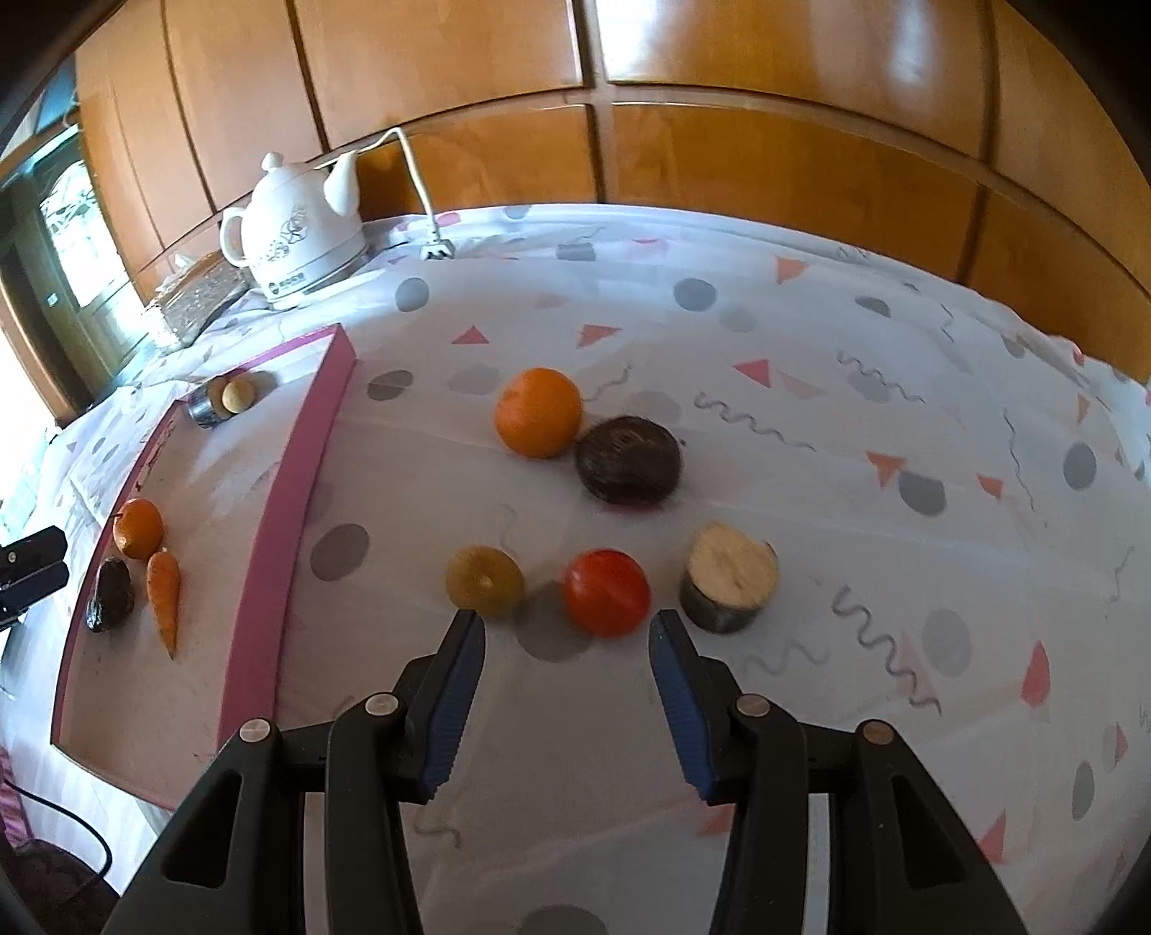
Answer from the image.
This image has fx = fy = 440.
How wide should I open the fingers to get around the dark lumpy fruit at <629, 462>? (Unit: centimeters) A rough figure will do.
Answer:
4 centimetres
